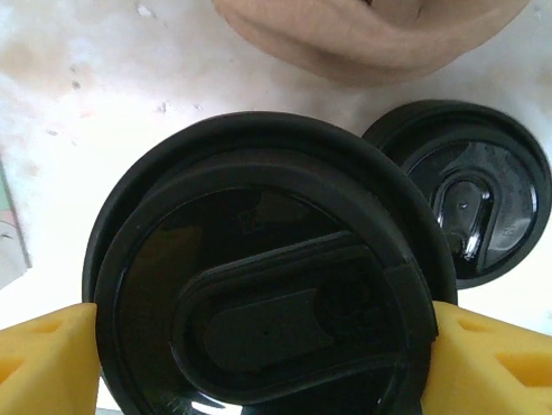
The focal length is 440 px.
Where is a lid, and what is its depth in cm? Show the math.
Position in the image: (476, 164)
Endpoints: (425, 101), (524, 256)
Size in pixels = √((524 - 425)² + (256 - 101)²) = 184 px
True size ≈ 8.0 cm
Distance = focal length × true size / size in pixels = 440 × 8.0 / 184 = 19.1 cm
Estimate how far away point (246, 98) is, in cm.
23.5
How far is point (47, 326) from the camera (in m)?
0.080
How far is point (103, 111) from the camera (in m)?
0.242
